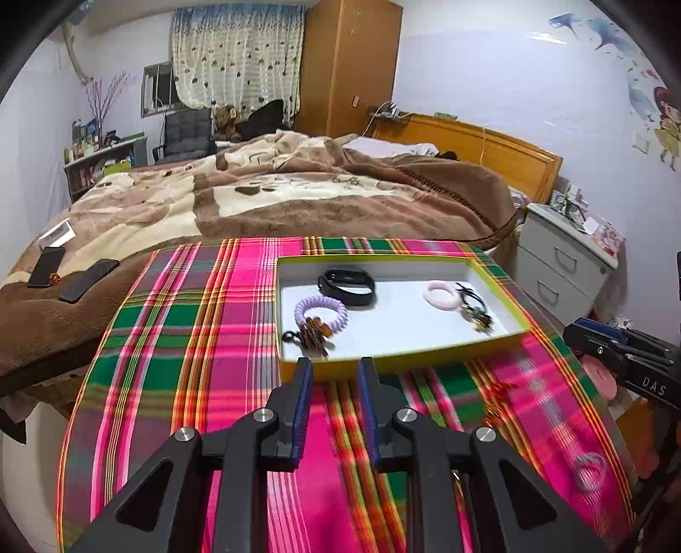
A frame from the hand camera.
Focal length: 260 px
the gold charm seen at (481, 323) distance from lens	28.4 cm
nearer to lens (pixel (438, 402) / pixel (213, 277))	pixel (438, 402)
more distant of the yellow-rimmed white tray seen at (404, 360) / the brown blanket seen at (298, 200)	the brown blanket
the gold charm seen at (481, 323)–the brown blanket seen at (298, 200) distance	57.7 cm
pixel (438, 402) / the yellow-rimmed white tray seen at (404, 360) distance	5.1 cm
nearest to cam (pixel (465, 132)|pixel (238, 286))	pixel (238, 286)
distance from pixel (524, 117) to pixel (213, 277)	159.7 cm
